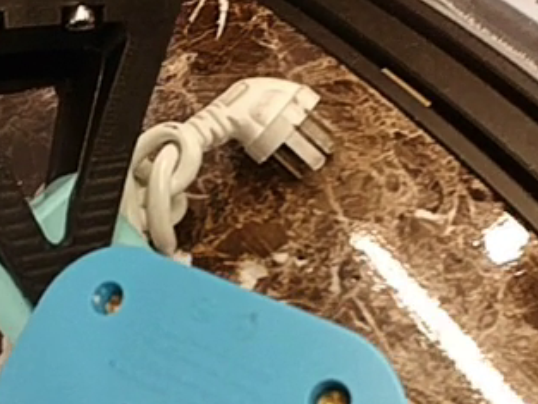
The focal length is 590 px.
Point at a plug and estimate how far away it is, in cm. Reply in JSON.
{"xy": [267, 112], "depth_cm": 20.4}
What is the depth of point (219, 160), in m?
0.24
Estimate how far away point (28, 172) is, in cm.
27.3
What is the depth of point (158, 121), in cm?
26.1
